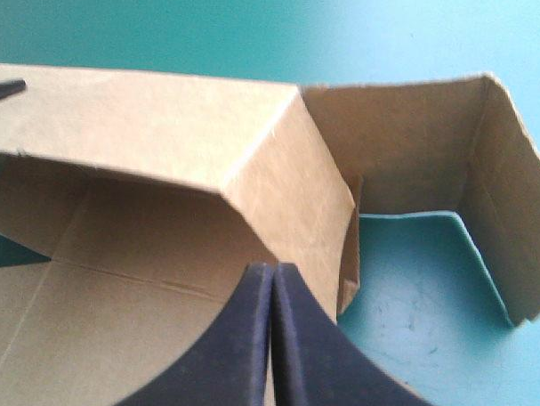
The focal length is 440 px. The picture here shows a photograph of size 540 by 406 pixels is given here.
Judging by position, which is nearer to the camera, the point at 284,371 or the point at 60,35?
the point at 284,371

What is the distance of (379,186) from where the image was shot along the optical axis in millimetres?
352

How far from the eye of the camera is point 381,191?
0.358 meters

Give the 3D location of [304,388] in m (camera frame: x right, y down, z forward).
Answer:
(0.005, 0.027, 0.067)

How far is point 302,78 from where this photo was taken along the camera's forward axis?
0.482 metres

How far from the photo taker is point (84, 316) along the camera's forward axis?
0.395 m

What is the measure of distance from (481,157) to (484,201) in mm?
39

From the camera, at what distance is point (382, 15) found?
49.3 centimetres

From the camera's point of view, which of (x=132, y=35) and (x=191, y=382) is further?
(x=132, y=35)

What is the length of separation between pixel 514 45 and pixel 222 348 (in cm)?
47.4

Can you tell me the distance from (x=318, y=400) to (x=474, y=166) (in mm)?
285

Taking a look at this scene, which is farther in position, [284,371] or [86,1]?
[86,1]

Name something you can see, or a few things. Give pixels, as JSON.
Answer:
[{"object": "raised wall", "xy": [161, 128]}]

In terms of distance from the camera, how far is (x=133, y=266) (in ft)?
1.330

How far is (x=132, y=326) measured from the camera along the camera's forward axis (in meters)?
0.379

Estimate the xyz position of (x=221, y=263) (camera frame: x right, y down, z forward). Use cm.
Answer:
(-4.3, 5.3, 38.6)

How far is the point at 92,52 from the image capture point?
1.913 feet

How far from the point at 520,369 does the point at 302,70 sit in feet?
1.124
